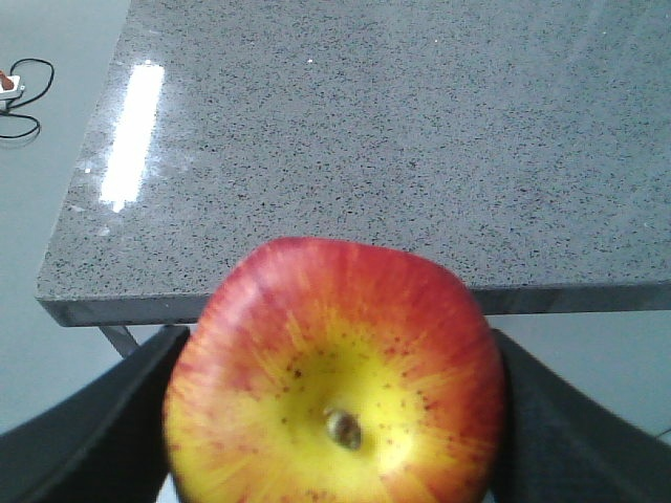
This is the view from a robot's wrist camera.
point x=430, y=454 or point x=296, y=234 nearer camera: Point x=430, y=454.
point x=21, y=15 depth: 2.04 m.
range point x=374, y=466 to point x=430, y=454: 0.01 m.
